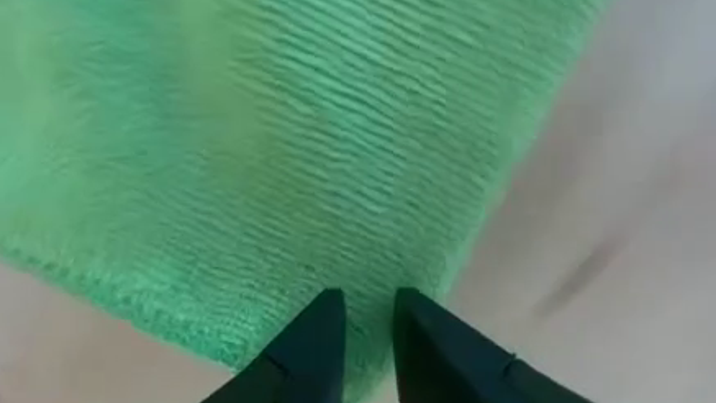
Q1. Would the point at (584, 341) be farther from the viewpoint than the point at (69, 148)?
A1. Yes

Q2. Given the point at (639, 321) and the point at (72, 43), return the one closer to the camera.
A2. The point at (72, 43)

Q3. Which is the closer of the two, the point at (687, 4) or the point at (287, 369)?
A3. The point at (287, 369)

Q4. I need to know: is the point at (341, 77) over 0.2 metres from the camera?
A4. No

